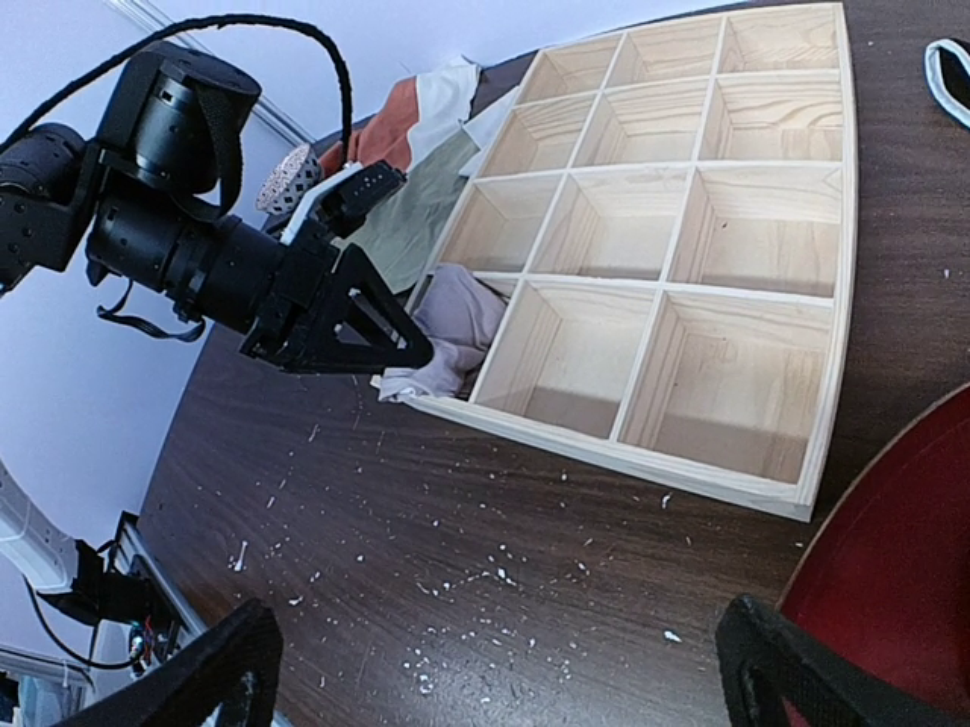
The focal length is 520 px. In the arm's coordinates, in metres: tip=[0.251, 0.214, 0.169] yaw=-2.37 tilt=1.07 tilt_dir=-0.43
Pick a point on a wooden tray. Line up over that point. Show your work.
Wooden tray: at (658, 208)
Spot straight below the gripper: (692, 626)
Offset right in the picture ≈ 0.031 m (measured in the arm's xy plane; from this camera angle, the point appears left of the landing spot)
Offset up in the picture ≈ 0.241 m
Picture right, in the arm's axes = (cos(yaw), sin(yaw)) = (cos(-2.37), sin(-2.37)) = (-0.717, -0.697)
Picture up, in the arm's axes = (-sin(yaw), cos(yaw)) = (0.697, -0.717)
Move = offset right × picture right + offset up × picture up = 0.031 × (-0.717, -0.697) + 0.241 × (0.697, -0.717) = (0.146, -0.194) m
New position = tip + move = (0.251, 0.214) + (0.146, -0.194) = (0.397, 0.020) m
Length of the move = √(0.146² + (-0.194)²) = 0.243 m
Lined up to begin with (within 0.02 m)? 0.243 ≥ 0.02, so no
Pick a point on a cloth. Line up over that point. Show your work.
Cloth: at (459, 314)
Spot straight below the gripper: (692, 626)
Offset right in the picture ≈ -0.099 m
Offset up in the picture ≈ 0.190 m
Picture right, in the arm's axes = (cos(yaw), sin(yaw)) = (cos(-2.37), sin(-2.37)) = (-0.717, -0.697)
Picture up, in the arm's axes = (-sin(yaw), cos(yaw)) = (0.697, -0.717)
Move = offset right × picture right + offset up × picture up = -0.099 × (-0.717, -0.697) + 0.190 × (0.697, -0.717) = (0.203, -0.067) m
New position = tip + move = (0.251, 0.214) + (0.203, -0.067) = (0.454, 0.147) m
Length of the move = √(0.203² + (-0.067)²) = 0.214 m
Lined up to begin with (within 0.02 m)? 0.214 ≥ 0.02, so no
